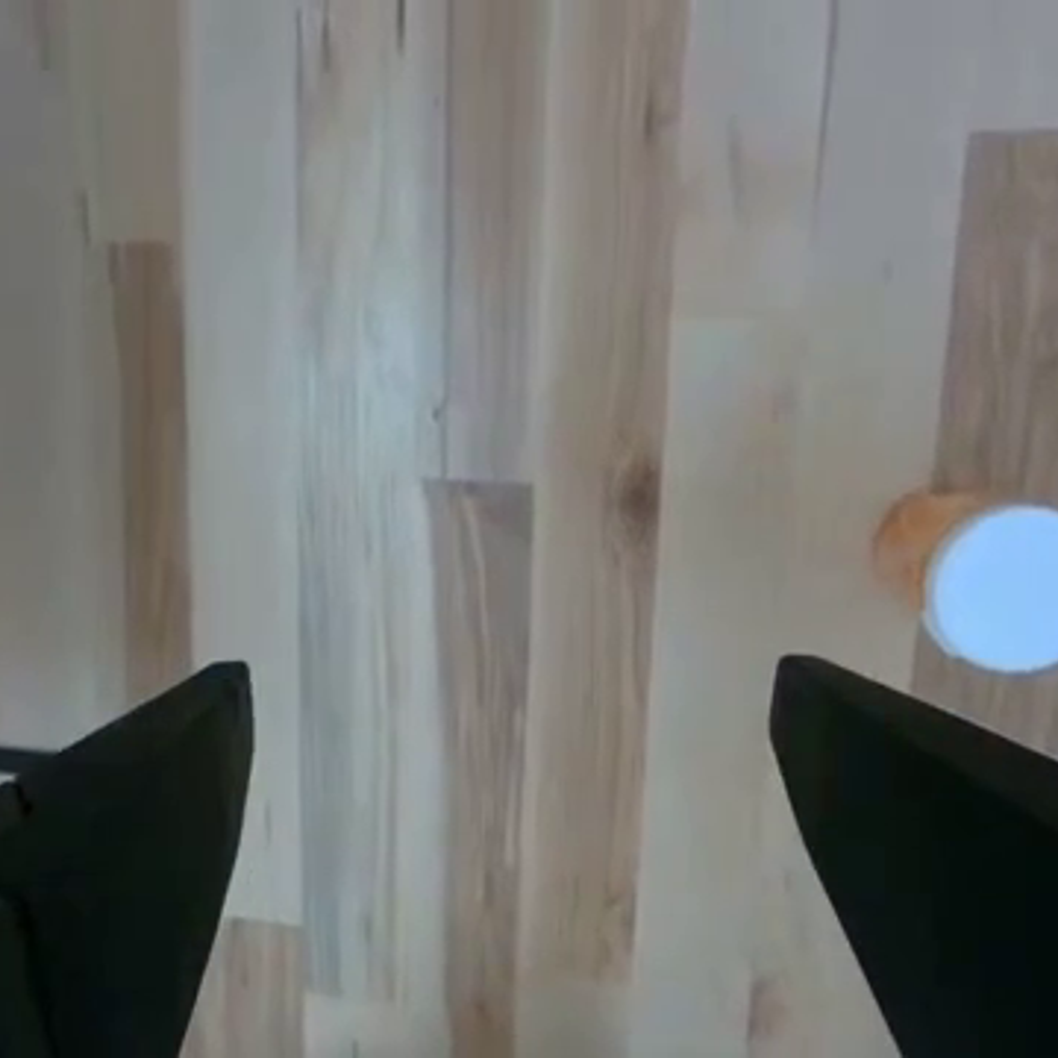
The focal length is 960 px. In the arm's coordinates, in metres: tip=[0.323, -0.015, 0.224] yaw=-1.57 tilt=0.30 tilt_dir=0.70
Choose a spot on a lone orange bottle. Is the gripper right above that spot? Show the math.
Lone orange bottle: pixel (1003, 583)
Where the gripper would land: (582, 516)
Error right in the picture ≈ 0.110 m
Error up in the picture ≈ -0.009 m
Picture right, in the arm's axes = (cos(yaw), sin(yaw)) = (cos(-1.57), sin(-1.57)) = (0.001, -1.000)
Picture up, in the arm's axes = (-sin(yaw), cos(yaw)) = (1.000, 0.001)
Move = error right * picture right + error up * picture up = 0.110 * (0.001, -1.000) + (-0.009) * (1.000, 0.001) = (-0.009, -0.110) m
New position = tip + move = (0.323, -0.015) + (-0.009, -0.110) = (0.314, -0.125) m
Distance to move = sqrt((-0.009)^2 + (-0.110)^2) = 0.110 m
Lined up (within 0.02 m)? 0.110 >= 0.02, so no
